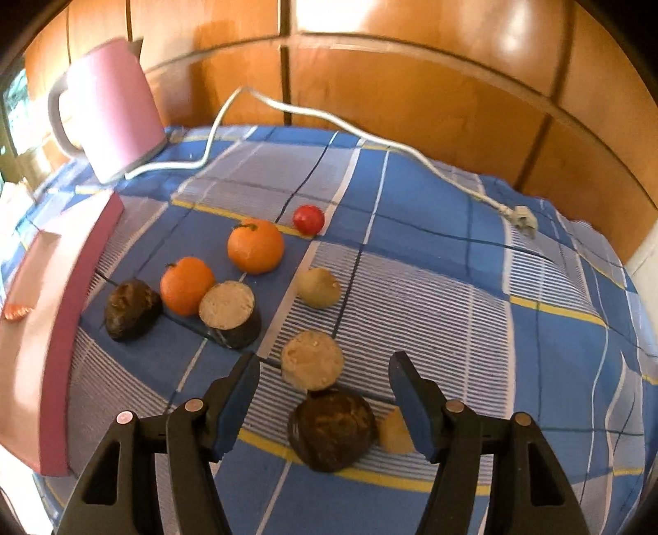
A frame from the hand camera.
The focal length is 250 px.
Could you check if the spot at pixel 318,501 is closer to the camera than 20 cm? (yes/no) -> yes
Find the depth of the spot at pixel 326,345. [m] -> 0.128 m
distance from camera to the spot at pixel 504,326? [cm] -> 15.8 cm
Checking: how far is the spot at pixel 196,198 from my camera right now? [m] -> 0.225 m
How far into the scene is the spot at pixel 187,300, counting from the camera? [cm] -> 13.6 cm
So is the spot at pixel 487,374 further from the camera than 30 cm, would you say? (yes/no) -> no
